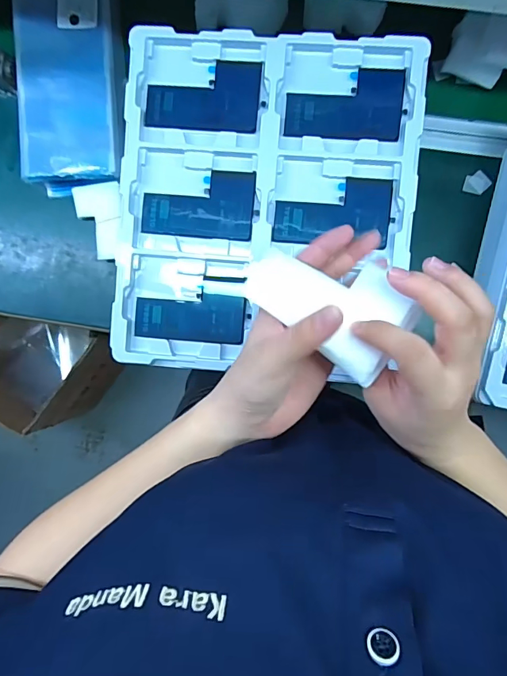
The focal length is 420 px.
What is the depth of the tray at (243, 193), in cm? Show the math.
Edges: (227, 29), (225, 368)
Actual size ≈ 32.7 cm
Apparent size = √((227 - 225)² + (368 - 29)²) = 339 px
Depth = focal length × actual size / apparent size = 420 × 32.7 / 339 = 40.5 cm
